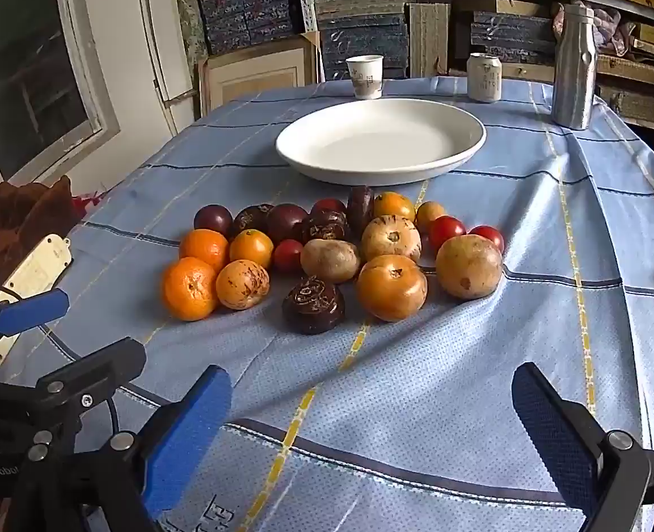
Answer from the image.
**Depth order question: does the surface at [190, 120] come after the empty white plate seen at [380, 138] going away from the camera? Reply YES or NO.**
YES.

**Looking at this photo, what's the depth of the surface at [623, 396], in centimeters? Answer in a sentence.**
The surface at [623, 396] lies at roughly 14 cm from the camera.

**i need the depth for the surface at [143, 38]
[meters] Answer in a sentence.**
The camera sees the surface at [143, 38] at a depth of 1.19 m.

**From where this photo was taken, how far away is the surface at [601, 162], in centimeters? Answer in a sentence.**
The camera sees the surface at [601, 162] at a depth of 34 cm.

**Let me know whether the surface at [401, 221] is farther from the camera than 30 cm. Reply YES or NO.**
NO.

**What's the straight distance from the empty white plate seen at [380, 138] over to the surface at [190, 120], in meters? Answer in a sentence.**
The empty white plate seen at [380, 138] and the surface at [190, 120] sit about 1.53 m from each other.

